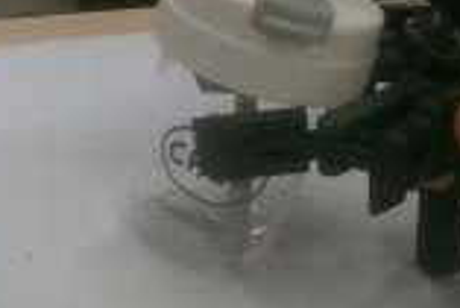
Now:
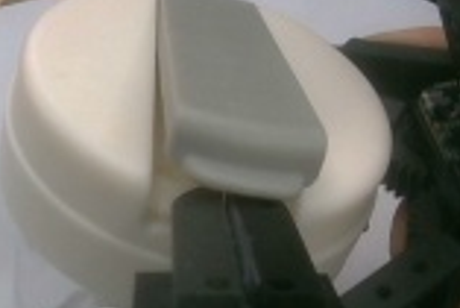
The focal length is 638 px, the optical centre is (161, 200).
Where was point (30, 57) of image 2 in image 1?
out of view
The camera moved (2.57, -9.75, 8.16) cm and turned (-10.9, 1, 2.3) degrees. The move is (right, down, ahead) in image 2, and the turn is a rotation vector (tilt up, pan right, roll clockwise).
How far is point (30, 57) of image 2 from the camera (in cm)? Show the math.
Match in image 1: out of view, so can't triangulate
Depth ≈ 10.8 cm
